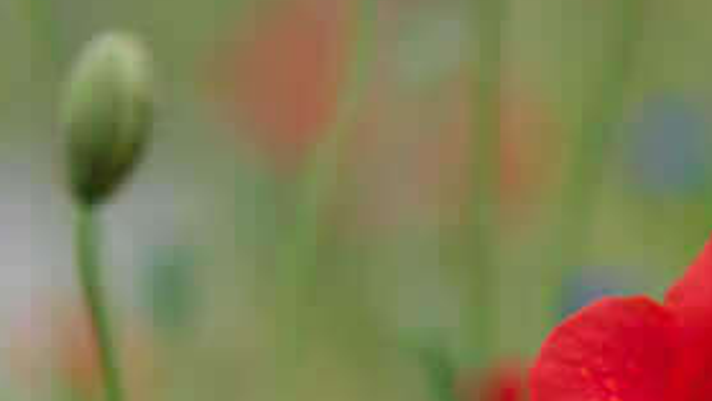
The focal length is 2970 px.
**Question:** Longest visible extent of the seed pod at column 108, row 116?
a) 9.3 centimeters
b) 2.1 centimeters
c) 4.5 centimeters
d) 1.0 centimeters
**Answer:** b

**Question:** The seed pod at column 108, row 116 — how wide is it in reality?
**Answer:** 1.1 centimeters.

**Question:** Depth of the seed pod at column 108, row 116 from the viewer?
a) 37.1 centimeters
b) 17.1 centimeters
**Answer:** a

